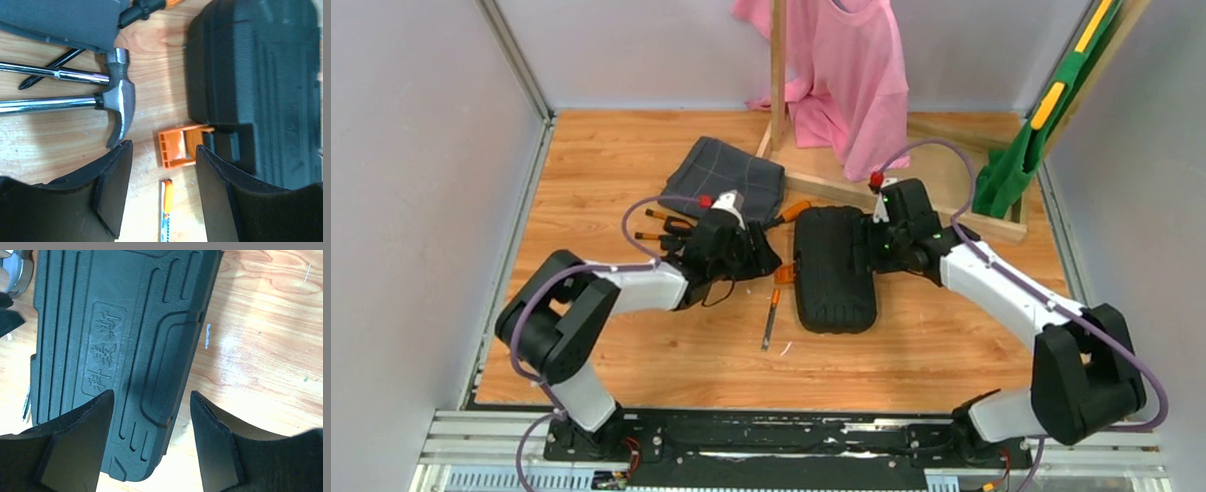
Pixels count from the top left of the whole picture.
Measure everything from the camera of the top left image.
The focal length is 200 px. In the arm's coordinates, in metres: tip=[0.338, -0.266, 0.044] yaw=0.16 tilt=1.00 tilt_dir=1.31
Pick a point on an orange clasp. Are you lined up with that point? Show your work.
Orange clasp: pixel (176, 146)
Spot straight below the gripper: (146, 143)
Offset right in the image ≈ 0.028 m
Offset up in the image ≈ -0.002 m
Image right, in the arm's axes = (cos(yaw), sin(yaw)) = (cos(0.16), sin(0.16)) = (0.987, 0.159)
Image up, in the arm's axes = (-sin(yaw), cos(yaw)) = (-0.159, 0.987)
Move = offset right × image right + offset up × image up = 0.028 × (0.987, 0.159) + (-0.002) × (-0.159, 0.987) = (0.028, 0.002) m
New position = tip + move = (0.338, -0.266) + (0.028, 0.002) = (0.366, -0.264) m
Length of the move = √(0.028² + 0.002²) = 0.028 m
Lined up (within 0.02 m)? 0.028 ≥ 0.02, so no
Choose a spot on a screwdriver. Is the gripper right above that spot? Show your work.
Screwdriver: pixel (166, 212)
Spot straight below the gripper: (146, 143)
Offset right in the image ≈ 0.022 m
Offset up in the image ≈ -0.065 m
Image right, in the arm's axes = (cos(yaw), sin(yaw)) = (cos(0.16), sin(0.16)) = (0.987, 0.159)
Image up, in the arm's axes = (-sin(yaw), cos(yaw)) = (-0.159, 0.987)
Move = offset right × image right + offset up × image up = 0.022 × (0.987, 0.159) + (-0.065) × (-0.159, 0.987) = (0.032, -0.061) m
New position = tip + move = (0.338, -0.266) + (0.032, -0.061) = (0.370, -0.327) m
Length of the move = √(0.032² + (-0.061)²) = 0.069 m
Lined up (within 0.02 m)? 0.069 ≥ 0.02, so no
